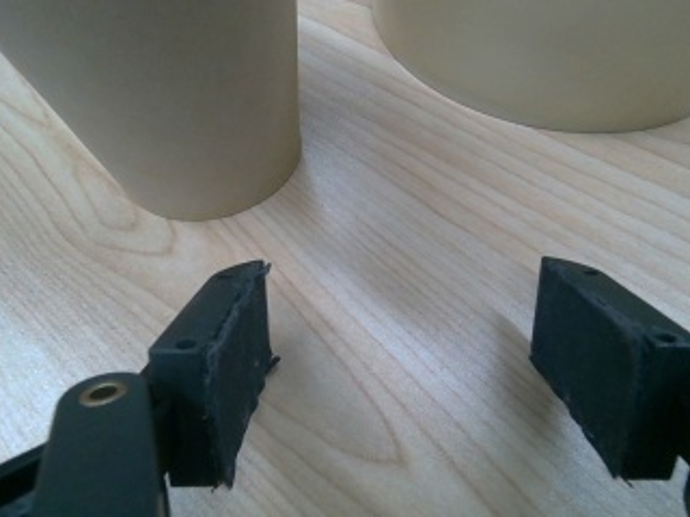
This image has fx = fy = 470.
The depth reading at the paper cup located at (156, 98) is 9.0 centimeters.
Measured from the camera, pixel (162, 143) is 10.1 centimeters away.
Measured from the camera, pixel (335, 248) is 12.2 centimeters away.
